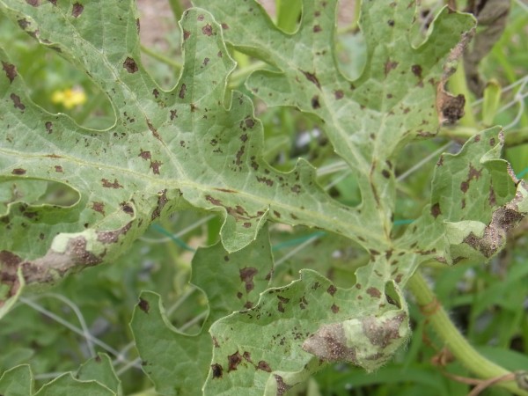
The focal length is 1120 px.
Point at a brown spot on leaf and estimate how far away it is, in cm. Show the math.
Position in the image: (496, 229)
Edge pixels: (477, 250), (521, 196)
Size in the image = √((521 - 477)² + (250 - 196)²) = 70 px
Real size ≈ 2.1 cm
Depth = focal length · real size / size in the image = 1120 · 2.1 / 70 = 33.6 cm
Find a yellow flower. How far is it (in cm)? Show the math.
Position in the image: (69, 97)
Edge pixels: (51, 99), (85, 96)
Size in the image = √((85 - 51)² + (99 - 96)²) = 34 px
Real size ≈ 2.2 cm
Depth = focal length · real size / size in the image = 1120 · 2.2 / 34 = 72.5 cm
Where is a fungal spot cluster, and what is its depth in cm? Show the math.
Position in the image: (237, 363)
Edge pixels: (211, 366), (267, 362)
Size in the image = √((267 - 211)² + (366 - 362)²) = 56 px
Real size ≈ 1.7 cm
Depth = focal length · real size / size in the image = 1120 · 1.7 / 56 = 34.0 cm
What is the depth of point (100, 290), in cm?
55.8
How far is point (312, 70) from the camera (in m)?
0.403
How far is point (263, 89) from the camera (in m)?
0.400
